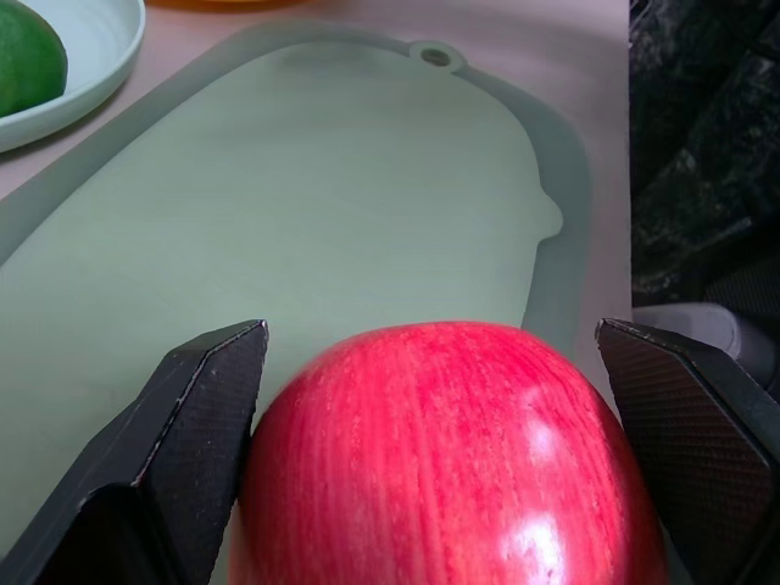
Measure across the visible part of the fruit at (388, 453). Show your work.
True span ≈ 6.2 cm
Endpoints: (250, 453), (631, 453)
Span in pixels = 631 - 250 = 381 px
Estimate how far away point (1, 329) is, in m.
0.141
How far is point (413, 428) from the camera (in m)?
0.068
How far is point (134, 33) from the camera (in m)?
0.233
